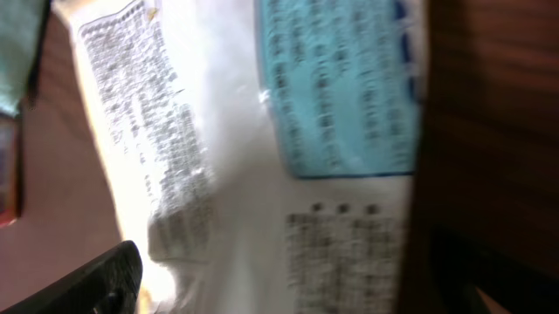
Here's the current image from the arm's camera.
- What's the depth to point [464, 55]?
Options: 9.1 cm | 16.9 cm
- 9.1 cm
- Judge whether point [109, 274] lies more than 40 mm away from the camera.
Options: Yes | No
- Yes
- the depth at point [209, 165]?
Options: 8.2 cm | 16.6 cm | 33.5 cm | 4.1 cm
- 8.2 cm
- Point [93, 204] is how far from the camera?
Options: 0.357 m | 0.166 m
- 0.166 m
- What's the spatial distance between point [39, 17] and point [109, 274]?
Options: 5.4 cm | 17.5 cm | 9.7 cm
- 17.5 cm
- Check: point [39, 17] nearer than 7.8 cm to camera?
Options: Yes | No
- No
